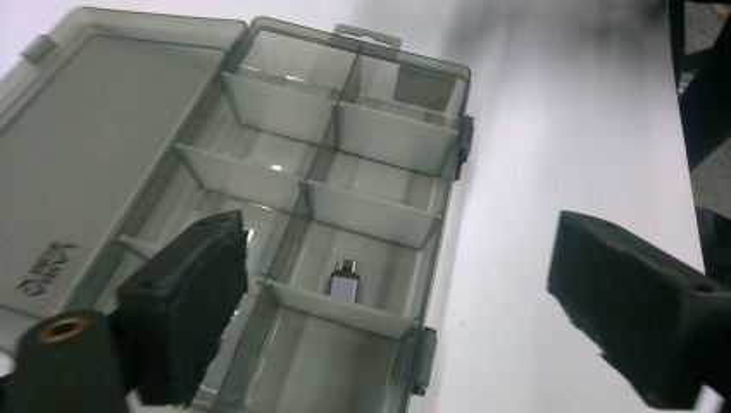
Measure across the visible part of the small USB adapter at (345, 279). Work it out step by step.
Physical span ≈ 1.4 cm
Edges: (332, 277), (359, 282)
Span in the image = sqrt((359 - 332)^2 + (282 - 277)^2) = 27 px
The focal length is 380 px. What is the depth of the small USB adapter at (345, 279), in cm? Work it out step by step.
Depth = focal length * physical span / span in the image = 380 * 1.4 / 27 = 19.7 cm
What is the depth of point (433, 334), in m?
0.154
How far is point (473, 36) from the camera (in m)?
0.283
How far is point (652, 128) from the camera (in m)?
0.255
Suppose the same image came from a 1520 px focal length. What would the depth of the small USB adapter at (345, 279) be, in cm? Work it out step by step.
Depth = focal length * physical span / span in the image = 1520 * 1.4 / 27 = 78.8 cm
